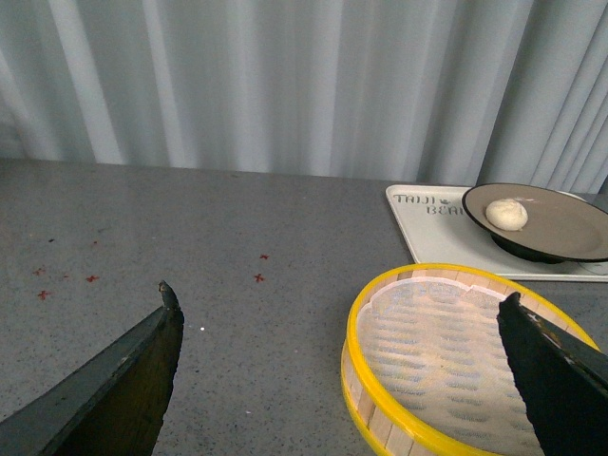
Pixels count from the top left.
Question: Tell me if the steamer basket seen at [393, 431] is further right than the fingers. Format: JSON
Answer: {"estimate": true}

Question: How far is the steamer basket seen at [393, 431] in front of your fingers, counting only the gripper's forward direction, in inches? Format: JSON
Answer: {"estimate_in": 3}

